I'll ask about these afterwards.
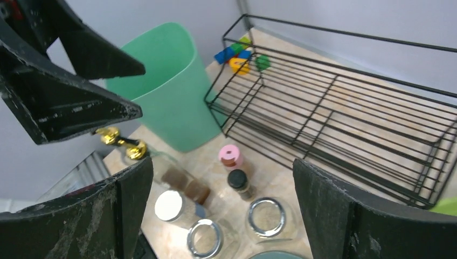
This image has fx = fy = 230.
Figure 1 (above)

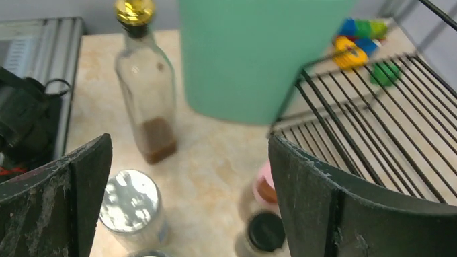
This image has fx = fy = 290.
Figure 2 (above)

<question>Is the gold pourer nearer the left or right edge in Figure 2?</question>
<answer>Left</answer>
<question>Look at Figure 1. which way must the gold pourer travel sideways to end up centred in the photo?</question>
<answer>Right</answer>
